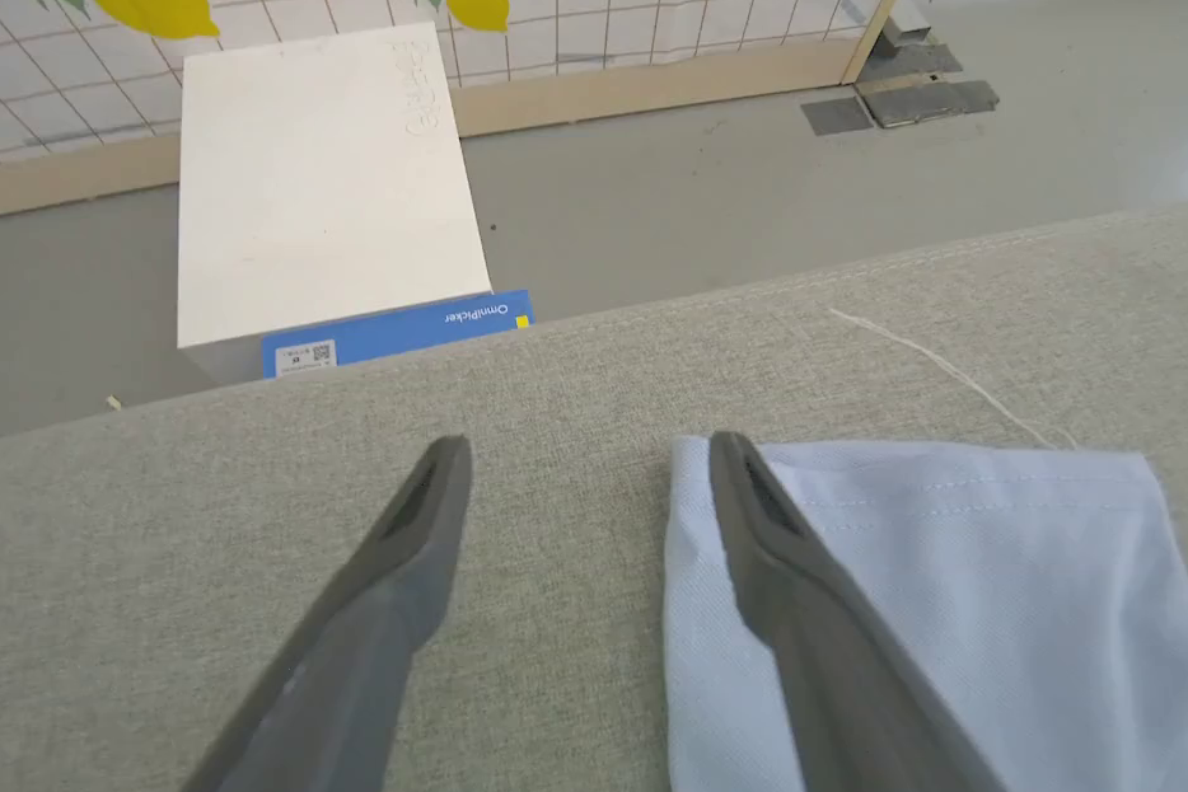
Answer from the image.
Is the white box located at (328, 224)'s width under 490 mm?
Yes.
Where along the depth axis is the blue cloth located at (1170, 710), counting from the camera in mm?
148 mm.
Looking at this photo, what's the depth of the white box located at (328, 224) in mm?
472 mm.
